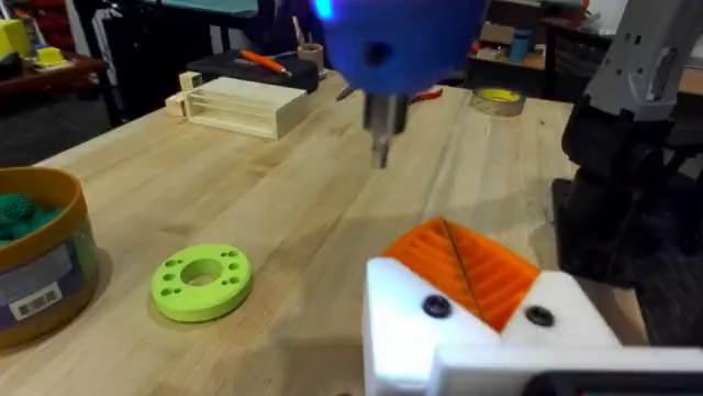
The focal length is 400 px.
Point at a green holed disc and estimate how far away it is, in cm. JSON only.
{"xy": [201, 281], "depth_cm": 38.5}
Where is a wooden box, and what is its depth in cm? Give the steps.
Location: (249, 108)
Endpoints: (186, 98), (304, 117)
Span in the image = sqrt((304 - 186)**2 + (117 - 98)**2) = 120 px
Actual span ~ 21.1 cm
Depth = focal length * actual span / span in the image = 400 * 21.1 / 120 = 70.3 cm
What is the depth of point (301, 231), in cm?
45.9
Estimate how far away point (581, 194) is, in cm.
44.4
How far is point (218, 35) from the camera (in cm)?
257.8
